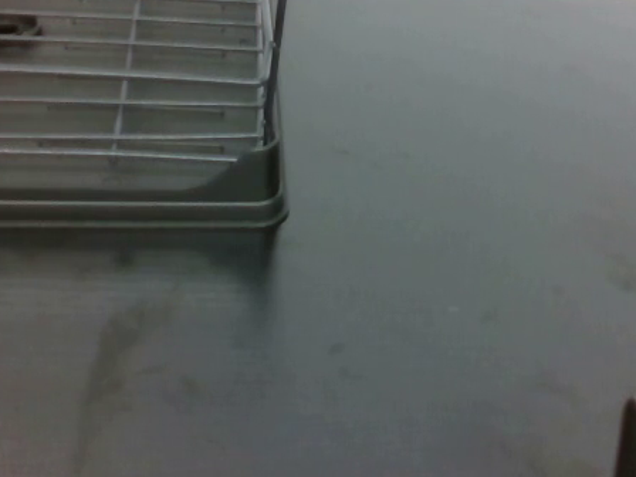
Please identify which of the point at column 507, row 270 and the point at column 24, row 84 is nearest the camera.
The point at column 507, row 270

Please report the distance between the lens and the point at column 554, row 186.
Approx. 45.5 cm

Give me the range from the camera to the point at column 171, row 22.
Approx. 53.1 cm

